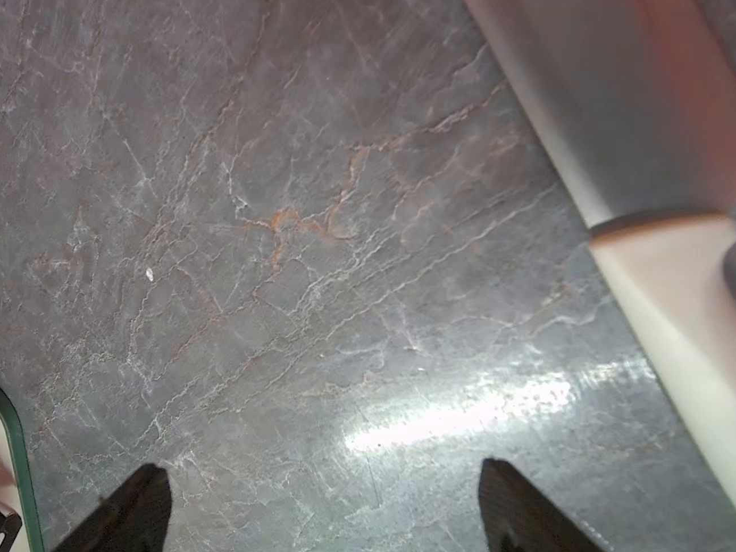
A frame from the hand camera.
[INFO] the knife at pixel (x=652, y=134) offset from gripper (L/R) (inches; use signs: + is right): 4.1
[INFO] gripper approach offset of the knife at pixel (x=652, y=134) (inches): 2.5
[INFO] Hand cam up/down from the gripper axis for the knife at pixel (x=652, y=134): up
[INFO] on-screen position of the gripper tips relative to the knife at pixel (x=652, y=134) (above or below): below
